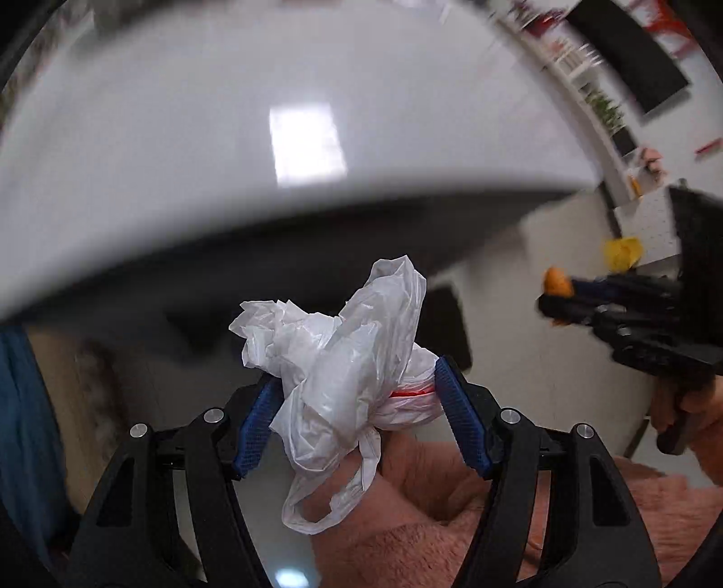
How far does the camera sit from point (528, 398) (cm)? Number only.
97.6
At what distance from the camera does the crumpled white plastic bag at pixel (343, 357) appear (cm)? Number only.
8.4
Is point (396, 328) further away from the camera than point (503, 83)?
Nope.
